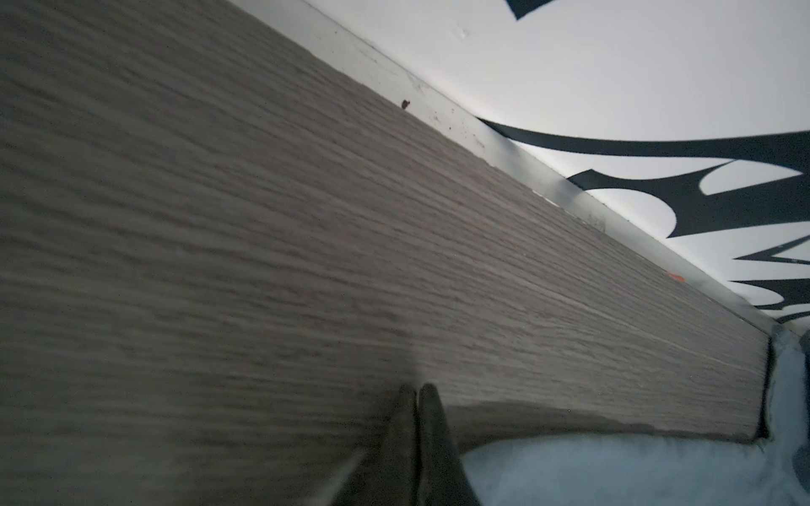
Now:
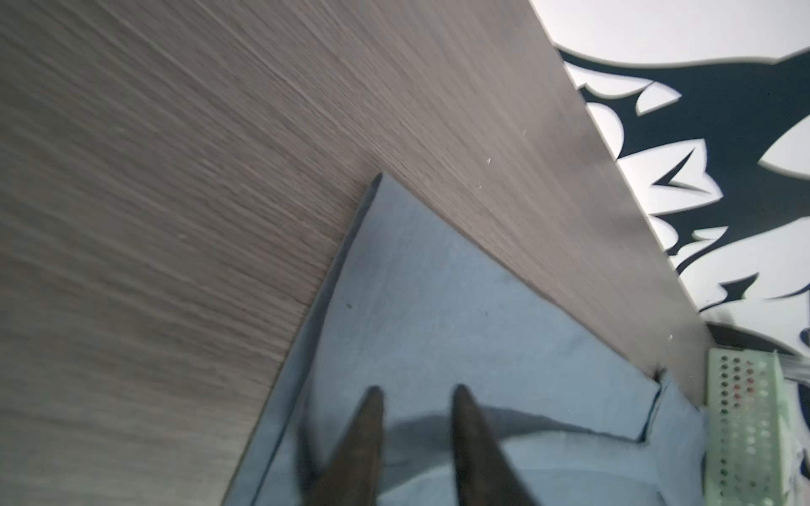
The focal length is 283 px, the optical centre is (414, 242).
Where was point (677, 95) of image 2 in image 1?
[789, 167]
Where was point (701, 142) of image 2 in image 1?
out of view
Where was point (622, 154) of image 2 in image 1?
[675, 233]
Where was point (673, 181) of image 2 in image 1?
[777, 254]
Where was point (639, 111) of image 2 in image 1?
[704, 190]
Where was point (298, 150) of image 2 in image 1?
out of view
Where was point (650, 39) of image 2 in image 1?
[721, 97]
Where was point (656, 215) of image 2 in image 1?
[743, 280]
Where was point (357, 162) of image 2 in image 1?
out of view
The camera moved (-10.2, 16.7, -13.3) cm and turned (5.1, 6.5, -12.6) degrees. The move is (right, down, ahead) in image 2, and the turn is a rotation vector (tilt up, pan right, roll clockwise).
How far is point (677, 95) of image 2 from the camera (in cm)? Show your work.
Same point in image 1: (789, 167)
Lens distortion: small, but non-square pixels can throw off triangulation
Estimated depth ≈ 30.4 cm
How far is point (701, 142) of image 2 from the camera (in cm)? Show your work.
Same point in image 1: out of view, so can't triangulate
Estimated depth ≈ 33.2 cm
